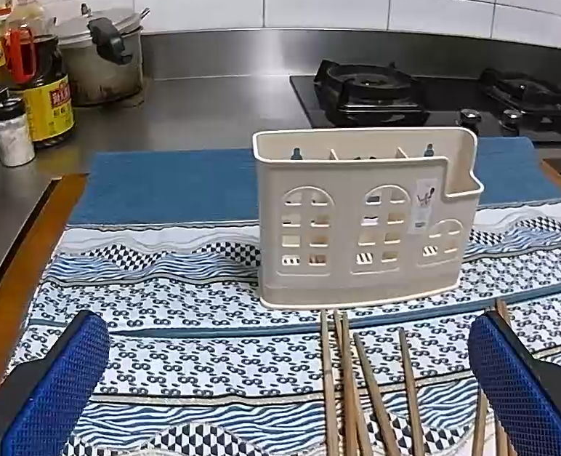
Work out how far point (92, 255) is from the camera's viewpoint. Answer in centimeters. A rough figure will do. about 45 centimeters
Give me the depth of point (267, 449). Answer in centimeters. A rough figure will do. about 28 centimeters
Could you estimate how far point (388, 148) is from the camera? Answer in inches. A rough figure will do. about 15 inches
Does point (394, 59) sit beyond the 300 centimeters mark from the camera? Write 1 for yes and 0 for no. 0
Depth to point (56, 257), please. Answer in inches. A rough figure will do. about 17 inches
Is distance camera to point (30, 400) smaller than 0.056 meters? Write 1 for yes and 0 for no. 0
